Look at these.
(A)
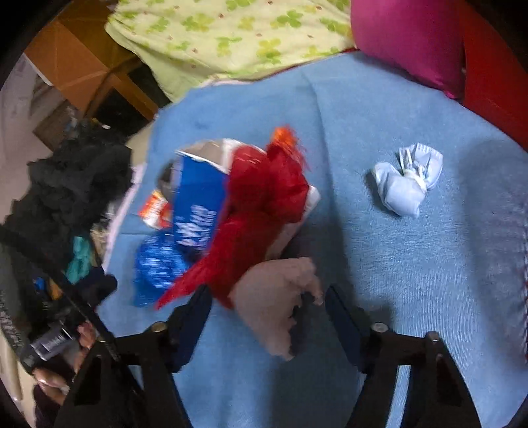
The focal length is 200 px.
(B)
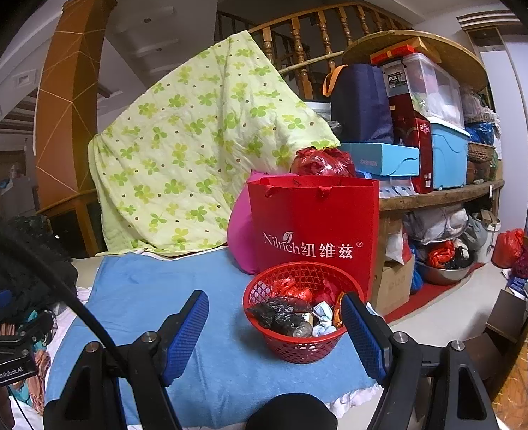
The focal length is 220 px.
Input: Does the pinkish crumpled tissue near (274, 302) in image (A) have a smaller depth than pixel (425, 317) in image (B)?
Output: yep
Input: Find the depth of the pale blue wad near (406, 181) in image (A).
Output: 10.7 centimetres
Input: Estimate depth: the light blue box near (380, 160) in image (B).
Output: 61.6 centimetres
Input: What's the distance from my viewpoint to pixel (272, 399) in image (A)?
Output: 11.1 centimetres
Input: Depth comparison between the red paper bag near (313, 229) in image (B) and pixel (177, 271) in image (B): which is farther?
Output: pixel (177, 271) in image (B)
